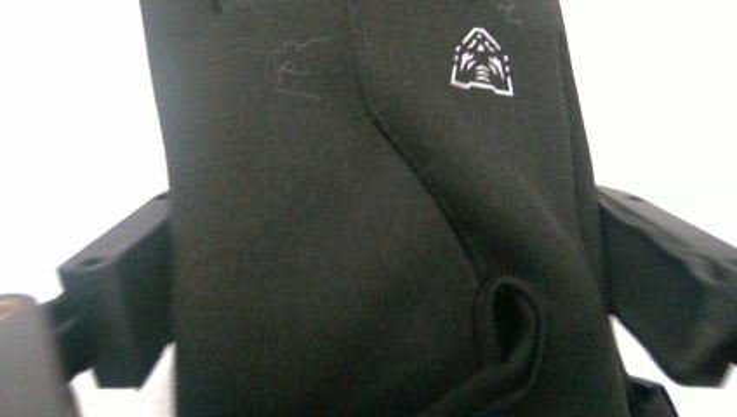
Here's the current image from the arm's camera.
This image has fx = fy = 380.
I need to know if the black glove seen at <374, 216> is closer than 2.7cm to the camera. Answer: no
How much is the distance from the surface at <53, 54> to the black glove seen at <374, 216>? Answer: about 12.1cm
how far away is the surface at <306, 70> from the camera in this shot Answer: about 6.7cm
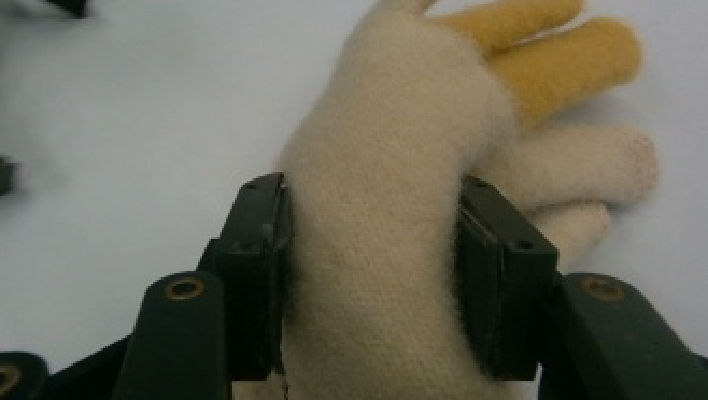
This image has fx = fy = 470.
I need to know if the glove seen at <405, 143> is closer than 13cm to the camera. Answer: yes
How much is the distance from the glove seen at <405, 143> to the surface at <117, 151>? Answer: about 13.2cm
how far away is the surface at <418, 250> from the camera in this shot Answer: about 8.3cm
